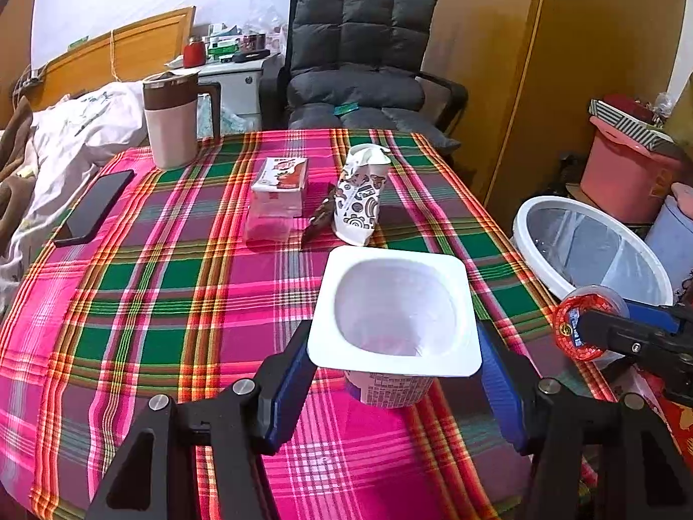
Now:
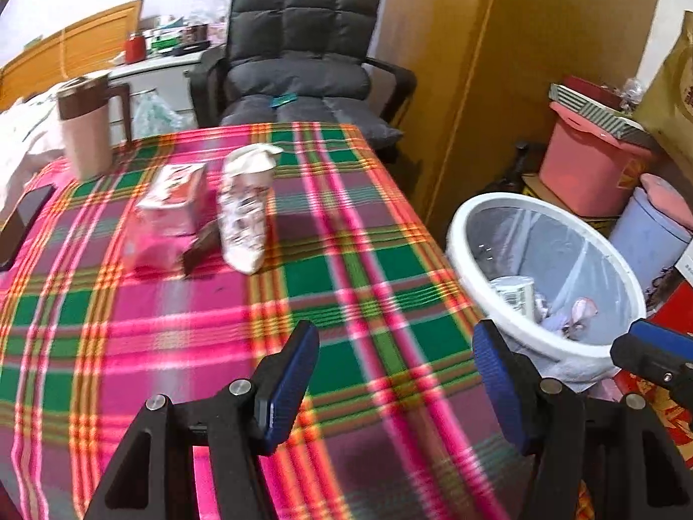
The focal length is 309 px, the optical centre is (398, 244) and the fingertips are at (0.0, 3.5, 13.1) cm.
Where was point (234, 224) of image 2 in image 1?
[350, 207]
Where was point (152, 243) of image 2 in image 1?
[261, 222]
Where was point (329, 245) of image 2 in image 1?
[422, 230]
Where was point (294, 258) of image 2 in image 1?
[394, 238]
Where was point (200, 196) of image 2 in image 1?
[306, 185]
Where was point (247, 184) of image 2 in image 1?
[368, 174]
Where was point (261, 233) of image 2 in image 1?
[374, 215]
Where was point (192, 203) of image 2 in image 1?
[303, 189]
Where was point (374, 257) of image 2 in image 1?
[459, 240]
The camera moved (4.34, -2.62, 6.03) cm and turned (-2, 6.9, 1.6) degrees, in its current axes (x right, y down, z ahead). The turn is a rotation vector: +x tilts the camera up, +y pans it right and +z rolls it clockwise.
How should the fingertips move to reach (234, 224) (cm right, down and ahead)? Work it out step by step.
In image 1: (350, 207)
Lens distortion: too large to triangulate
Depth: about 19.9 cm
Right of the camera: about -11.7 cm
Down from the camera: about -1.4 cm
Offset = (right, down, depth) - fingertips = (-11.7, -1.4, 19.9) - (0.0, 3.5, 13.1) = (-11.7, -4.9, 6.8) cm
Between the fingers? no
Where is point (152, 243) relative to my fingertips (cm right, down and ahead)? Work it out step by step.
In image 1: (261, 222)
Lens distortion: too large to triangulate
Depth: about 20.6 cm
Right of the camera: about -21.4 cm
Down from the camera: about -0.1 cm
Offset = (right, down, depth) - fingertips = (-21.4, -0.1, 20.6) - (0.0, 3.5, 13.1) = (-21.4, -3.6, 7.5) cm
Between the fingers? no
